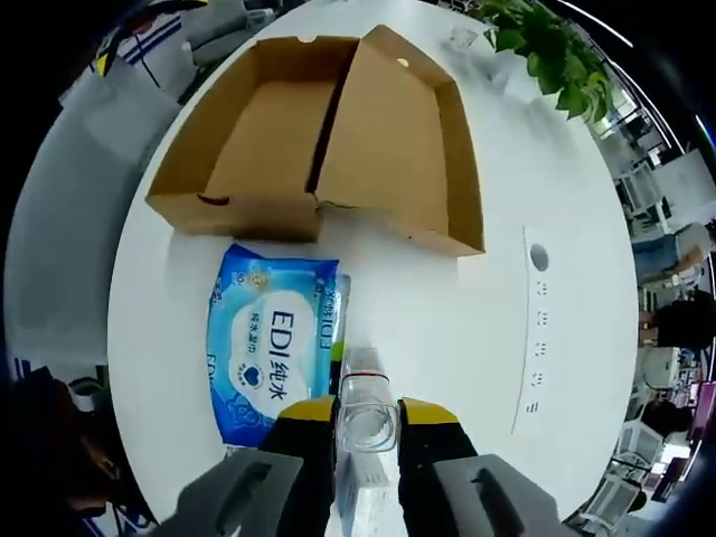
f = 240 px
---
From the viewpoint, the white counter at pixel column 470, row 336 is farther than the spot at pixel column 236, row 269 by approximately 0.067 m.
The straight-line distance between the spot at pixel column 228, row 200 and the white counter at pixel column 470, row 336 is 0.261 m.
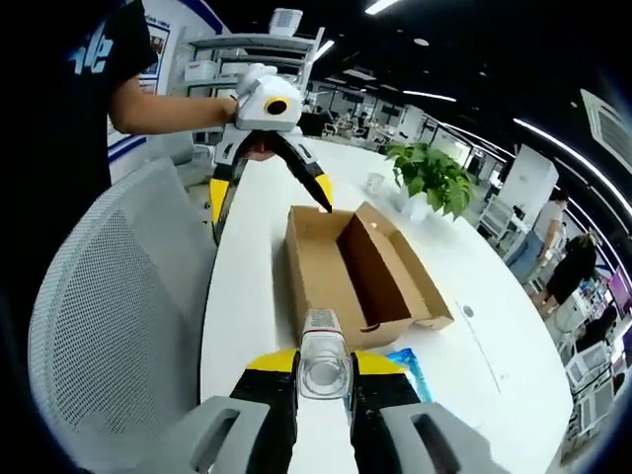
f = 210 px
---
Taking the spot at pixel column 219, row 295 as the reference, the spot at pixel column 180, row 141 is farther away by 0.874 m.
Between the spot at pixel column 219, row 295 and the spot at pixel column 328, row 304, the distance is 0.197 m.
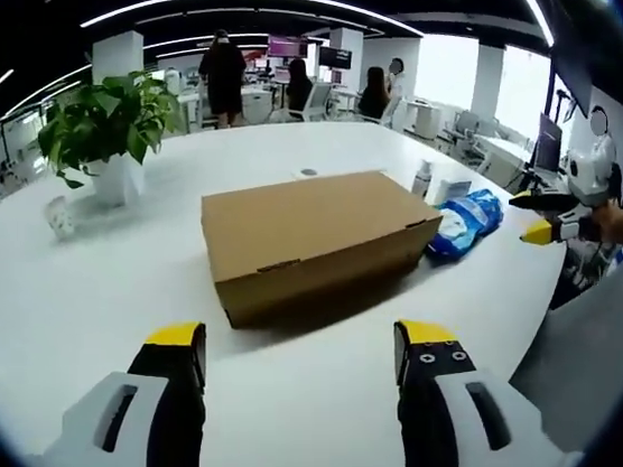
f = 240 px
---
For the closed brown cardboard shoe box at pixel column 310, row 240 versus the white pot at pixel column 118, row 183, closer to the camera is the closed brown cardboard shoe box.
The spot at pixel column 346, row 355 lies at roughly 0.233 m from the camera.
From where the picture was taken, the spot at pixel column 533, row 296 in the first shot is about 0.264 m away.
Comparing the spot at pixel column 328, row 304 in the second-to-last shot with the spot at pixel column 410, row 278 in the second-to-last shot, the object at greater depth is the spot at pixel column 410, row 278 in the second-to-last shot.
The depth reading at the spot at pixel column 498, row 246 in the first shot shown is 0.263 m.
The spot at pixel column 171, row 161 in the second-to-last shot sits 0.259 m from the camera.
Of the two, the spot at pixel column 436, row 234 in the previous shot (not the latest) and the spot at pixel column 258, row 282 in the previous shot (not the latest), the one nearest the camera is the spot at pixel column 258, row 282 in the previous shot (not the latest).
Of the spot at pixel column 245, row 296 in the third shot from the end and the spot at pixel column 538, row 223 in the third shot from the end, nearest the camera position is the spot at pixel column 245, row 296 in the third shot from the end.
